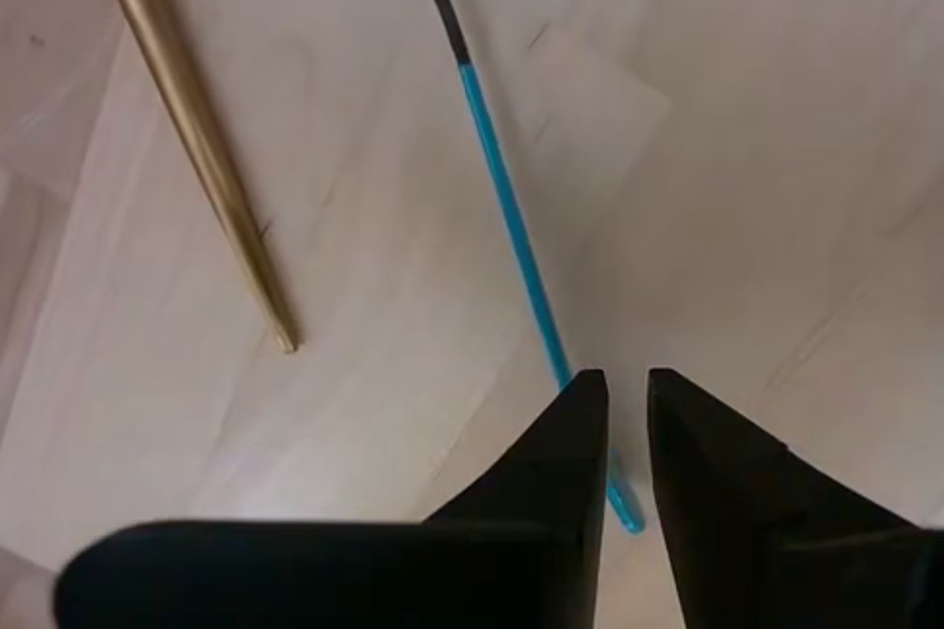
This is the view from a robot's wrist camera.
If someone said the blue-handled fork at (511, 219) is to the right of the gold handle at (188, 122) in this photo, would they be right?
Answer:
yes
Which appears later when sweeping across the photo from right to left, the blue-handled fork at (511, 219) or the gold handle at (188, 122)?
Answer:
the gold handle
